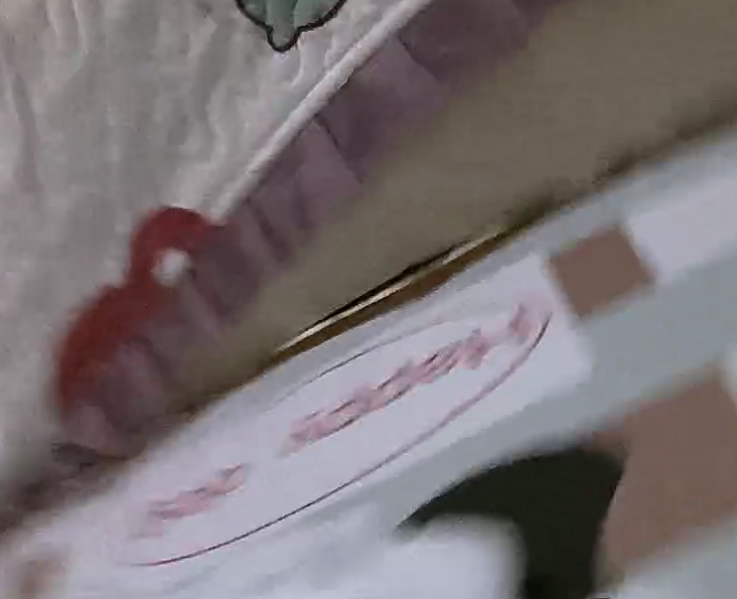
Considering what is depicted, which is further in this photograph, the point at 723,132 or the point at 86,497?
the point at 86,497

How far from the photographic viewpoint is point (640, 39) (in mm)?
376

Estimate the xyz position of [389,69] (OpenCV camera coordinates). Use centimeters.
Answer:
(0.8, -12.4, 38.1)

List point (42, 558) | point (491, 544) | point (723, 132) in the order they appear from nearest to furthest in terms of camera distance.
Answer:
point (491, 544)
point (723, 132)
point (42, 558)

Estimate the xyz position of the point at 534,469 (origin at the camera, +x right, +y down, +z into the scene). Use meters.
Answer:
(0.063, 0.064, 0.269)

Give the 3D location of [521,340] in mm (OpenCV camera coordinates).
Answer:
(71, 18, 338)

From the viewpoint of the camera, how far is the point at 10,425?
487 mm

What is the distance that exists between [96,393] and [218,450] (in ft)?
0.380

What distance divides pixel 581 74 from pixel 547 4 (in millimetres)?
47

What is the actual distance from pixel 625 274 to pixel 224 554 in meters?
0.236

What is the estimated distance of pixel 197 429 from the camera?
0.456 m

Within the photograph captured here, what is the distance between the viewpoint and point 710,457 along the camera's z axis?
22.7 centimetres

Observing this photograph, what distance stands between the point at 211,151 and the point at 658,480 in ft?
0.966

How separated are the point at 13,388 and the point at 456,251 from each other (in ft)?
1.034

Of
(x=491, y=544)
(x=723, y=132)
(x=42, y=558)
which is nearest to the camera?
(x=491, y=544)

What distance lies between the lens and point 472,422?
0.311 meters

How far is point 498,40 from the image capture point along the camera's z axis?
37.3 centimetres

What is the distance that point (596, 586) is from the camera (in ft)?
0.701

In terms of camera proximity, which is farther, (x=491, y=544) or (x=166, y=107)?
(x=166, y=107)

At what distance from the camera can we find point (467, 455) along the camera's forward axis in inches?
11.71

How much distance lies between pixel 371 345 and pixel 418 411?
0.079m

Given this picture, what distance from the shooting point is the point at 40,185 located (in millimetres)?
407
